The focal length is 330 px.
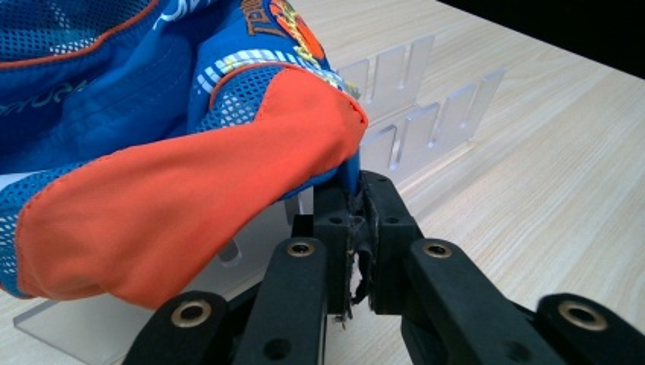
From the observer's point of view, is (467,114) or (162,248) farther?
(467,114)

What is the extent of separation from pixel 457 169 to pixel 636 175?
150 mm

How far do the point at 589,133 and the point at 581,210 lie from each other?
0.109m

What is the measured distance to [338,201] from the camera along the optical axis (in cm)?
9.2

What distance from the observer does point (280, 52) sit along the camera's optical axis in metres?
0.113

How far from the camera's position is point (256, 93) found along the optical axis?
0.100 m

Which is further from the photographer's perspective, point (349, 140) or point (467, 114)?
point (467, 114)

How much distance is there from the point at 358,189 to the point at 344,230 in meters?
0.033

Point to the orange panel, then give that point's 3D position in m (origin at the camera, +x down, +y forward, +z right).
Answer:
[174,212], at (0.006, 0.071, -0.032)

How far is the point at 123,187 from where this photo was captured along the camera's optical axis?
2.85 inches

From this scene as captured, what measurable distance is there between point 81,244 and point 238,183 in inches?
1.83

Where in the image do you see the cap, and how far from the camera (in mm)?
(350, 172), 104 mm

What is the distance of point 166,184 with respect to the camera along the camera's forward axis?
0.070 metres

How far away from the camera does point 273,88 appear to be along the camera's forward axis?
0.099 m

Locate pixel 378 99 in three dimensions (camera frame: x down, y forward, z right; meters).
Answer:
(-0.072, 0.284, 0.048)

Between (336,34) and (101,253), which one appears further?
(336,34)

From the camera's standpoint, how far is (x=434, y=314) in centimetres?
6.0

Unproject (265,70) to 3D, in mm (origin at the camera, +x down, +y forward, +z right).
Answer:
(-35, 104, -18)

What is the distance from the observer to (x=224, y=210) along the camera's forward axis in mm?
73
